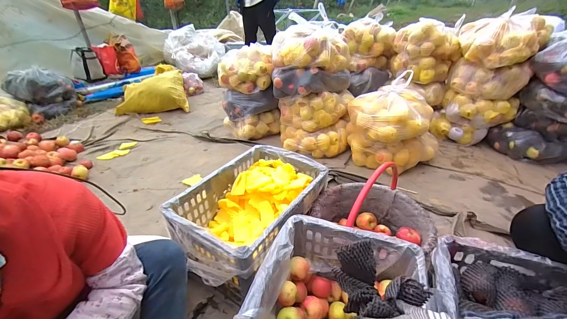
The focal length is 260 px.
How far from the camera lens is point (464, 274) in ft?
2.168

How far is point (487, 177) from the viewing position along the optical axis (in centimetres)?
146.1

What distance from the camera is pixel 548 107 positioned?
4.616 ft

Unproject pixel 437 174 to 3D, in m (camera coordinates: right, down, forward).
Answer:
(0.854, 0.083, 1.435)

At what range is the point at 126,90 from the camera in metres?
2.218

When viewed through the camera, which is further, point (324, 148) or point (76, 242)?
point (324, 148)

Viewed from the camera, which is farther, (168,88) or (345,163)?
(168,88)

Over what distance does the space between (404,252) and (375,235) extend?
3.12 inches

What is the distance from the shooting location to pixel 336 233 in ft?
2.333

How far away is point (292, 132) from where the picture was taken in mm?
1647

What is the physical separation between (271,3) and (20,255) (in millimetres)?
2753

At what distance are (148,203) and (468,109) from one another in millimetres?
1946

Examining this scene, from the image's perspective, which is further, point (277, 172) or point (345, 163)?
point (345, 163)

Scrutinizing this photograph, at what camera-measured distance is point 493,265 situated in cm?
66.5

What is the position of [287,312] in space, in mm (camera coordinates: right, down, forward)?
(11, 373, 631)

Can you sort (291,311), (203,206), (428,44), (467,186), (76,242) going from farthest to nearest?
(428,44)
(467,186)
(203,206)
(291,311)
(76,242)

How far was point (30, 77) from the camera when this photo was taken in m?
2.076

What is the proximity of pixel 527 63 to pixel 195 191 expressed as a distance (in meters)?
1.918

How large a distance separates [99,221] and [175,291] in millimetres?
238

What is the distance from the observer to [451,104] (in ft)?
5.589

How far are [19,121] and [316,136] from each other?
238.1 cm

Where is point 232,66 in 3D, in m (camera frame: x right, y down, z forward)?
(-0.314, -0.574, 1.590)

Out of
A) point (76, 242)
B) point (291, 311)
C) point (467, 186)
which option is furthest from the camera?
point (467, 186)
